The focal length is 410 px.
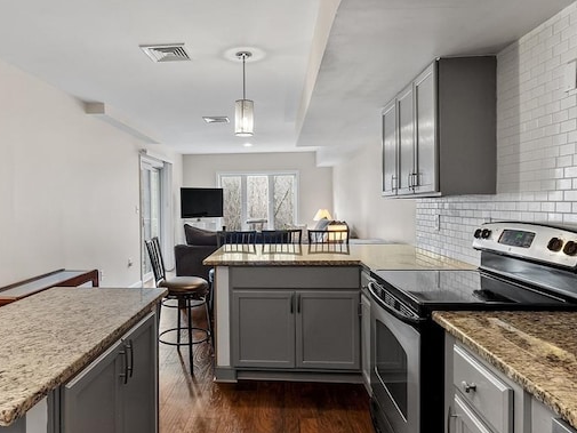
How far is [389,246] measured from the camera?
12.4 ft

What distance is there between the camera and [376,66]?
2.31 metres

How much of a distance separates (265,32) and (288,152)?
6.43 m

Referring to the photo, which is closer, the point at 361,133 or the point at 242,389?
the point at 242,389

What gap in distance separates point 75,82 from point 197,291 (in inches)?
83.4

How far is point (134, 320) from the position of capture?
148 centimetres

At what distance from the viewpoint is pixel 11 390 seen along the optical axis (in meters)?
0.88

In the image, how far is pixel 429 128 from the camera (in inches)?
90.9

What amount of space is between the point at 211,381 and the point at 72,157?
262cm

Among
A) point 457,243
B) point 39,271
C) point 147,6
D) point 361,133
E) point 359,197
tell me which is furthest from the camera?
point 359,197

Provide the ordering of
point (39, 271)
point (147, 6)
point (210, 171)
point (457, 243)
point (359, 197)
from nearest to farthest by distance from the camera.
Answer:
point (147, 6), point (457, 243), point (39, 271), point (359, 197), point (210, 171)

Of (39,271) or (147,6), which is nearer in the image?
(147,6)

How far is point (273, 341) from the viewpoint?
9.29 feet

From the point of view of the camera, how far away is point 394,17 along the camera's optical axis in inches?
66.6

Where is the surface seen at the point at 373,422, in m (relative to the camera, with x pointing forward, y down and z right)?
(2.40, 1.17, 0.48)

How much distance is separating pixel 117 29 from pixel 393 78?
1.71 metres

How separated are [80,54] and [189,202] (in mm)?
5720

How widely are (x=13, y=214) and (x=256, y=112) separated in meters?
2.74

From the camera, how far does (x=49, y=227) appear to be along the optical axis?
3581 millimetres

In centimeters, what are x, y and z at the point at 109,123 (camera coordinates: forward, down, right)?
(480, -111, -216)

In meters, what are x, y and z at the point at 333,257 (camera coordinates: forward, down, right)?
(2.94, 0.29, 0.31)

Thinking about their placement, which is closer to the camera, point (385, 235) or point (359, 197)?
point (385, 235)

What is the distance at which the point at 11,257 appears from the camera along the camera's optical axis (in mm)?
3070
